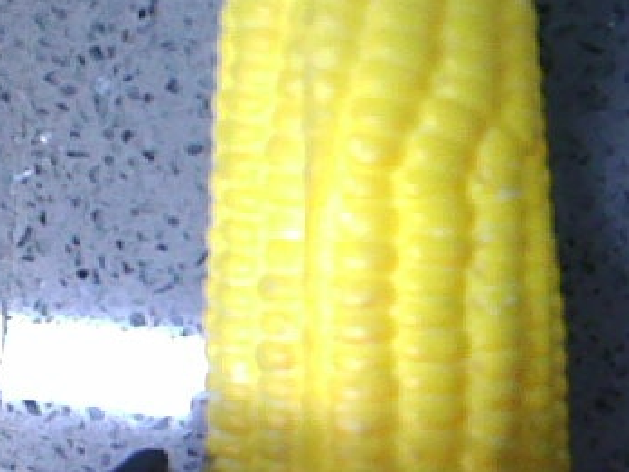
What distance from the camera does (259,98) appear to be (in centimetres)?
10.9

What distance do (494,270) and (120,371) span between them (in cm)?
8.1

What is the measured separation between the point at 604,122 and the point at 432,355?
6.3 centimetres

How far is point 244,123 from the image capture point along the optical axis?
110mm

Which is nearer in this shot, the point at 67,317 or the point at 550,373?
the point at 550,373

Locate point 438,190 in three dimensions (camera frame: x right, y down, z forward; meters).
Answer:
(0.014, -0.005, 0.102)

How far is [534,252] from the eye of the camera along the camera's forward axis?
0.353ft

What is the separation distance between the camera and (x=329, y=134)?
10.3 centimetres

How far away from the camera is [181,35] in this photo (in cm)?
15.6

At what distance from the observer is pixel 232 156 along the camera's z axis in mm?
111

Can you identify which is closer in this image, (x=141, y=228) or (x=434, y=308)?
(x=434, y=308)

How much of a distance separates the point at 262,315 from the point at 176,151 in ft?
0.19

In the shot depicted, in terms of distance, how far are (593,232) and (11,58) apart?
10.3 centimetres

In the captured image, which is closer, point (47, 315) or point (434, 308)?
point (434, 308)

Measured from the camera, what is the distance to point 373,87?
0.10 meters

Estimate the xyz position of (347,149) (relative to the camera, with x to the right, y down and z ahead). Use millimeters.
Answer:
(4, -10, 102)

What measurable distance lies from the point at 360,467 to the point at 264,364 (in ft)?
0.05

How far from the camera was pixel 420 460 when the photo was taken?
0.330 ft

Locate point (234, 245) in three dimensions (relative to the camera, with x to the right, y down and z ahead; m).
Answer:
(-0.010, 0.001, 0.110)

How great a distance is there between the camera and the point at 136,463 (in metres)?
0.11
